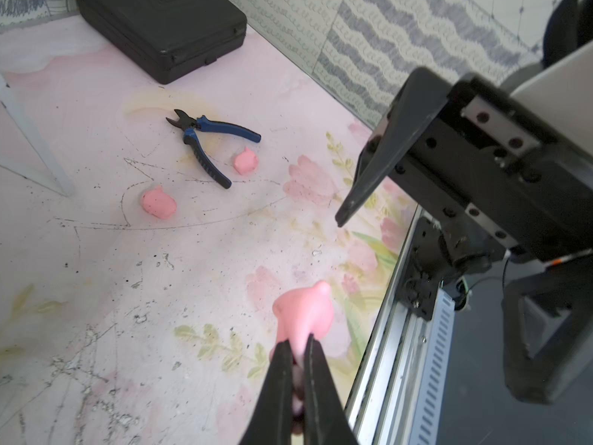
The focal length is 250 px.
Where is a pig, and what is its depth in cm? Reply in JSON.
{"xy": [306, 310], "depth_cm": 9.4}
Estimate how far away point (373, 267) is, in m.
0.443
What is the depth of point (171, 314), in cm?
30.3
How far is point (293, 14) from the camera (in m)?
0.636
